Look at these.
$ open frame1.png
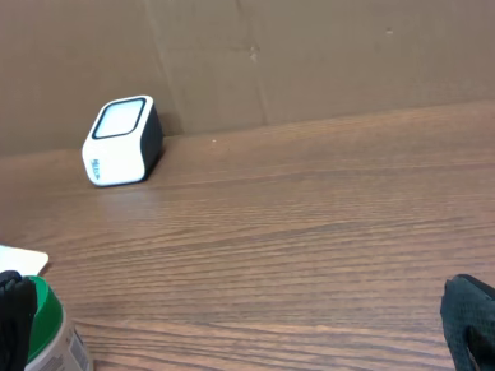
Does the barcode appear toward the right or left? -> left
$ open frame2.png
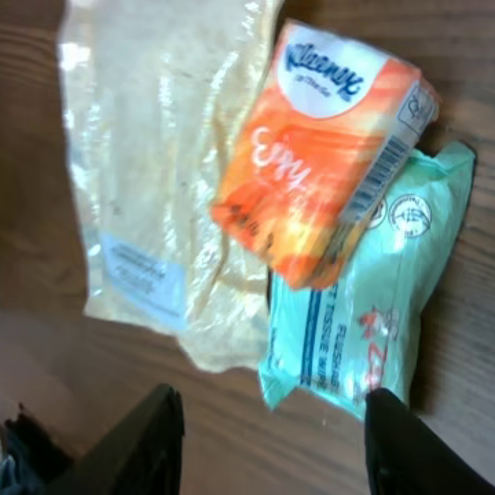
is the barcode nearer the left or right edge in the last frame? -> right
